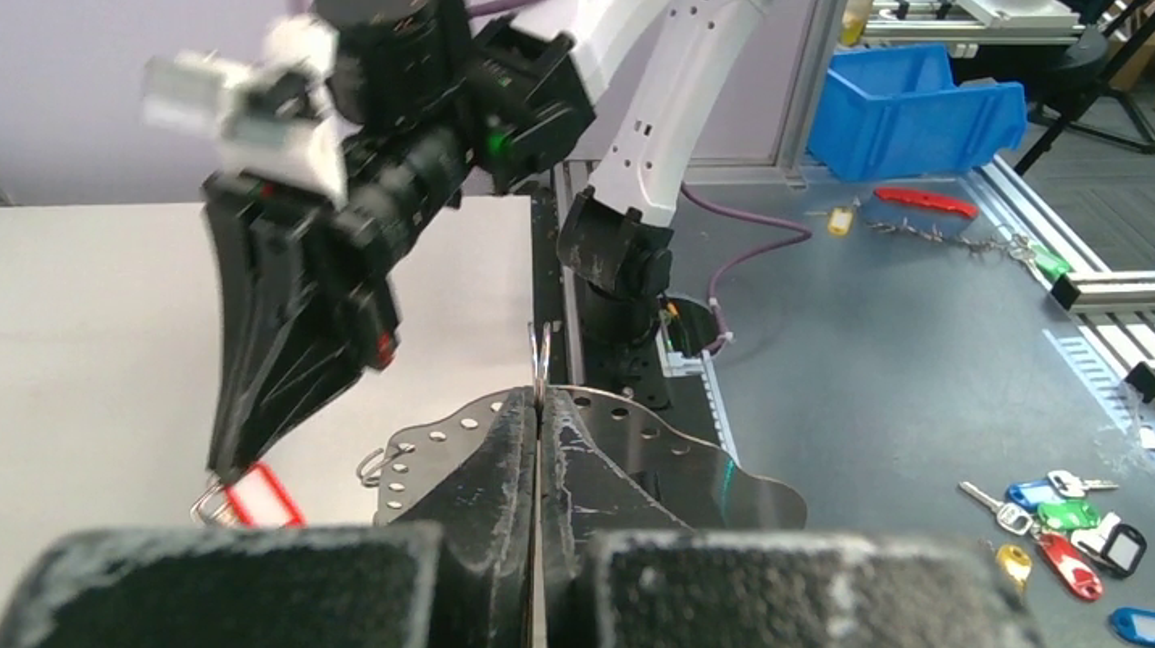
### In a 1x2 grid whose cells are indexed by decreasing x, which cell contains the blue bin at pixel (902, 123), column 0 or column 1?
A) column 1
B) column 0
B) column 0

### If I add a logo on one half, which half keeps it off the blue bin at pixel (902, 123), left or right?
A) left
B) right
A) left

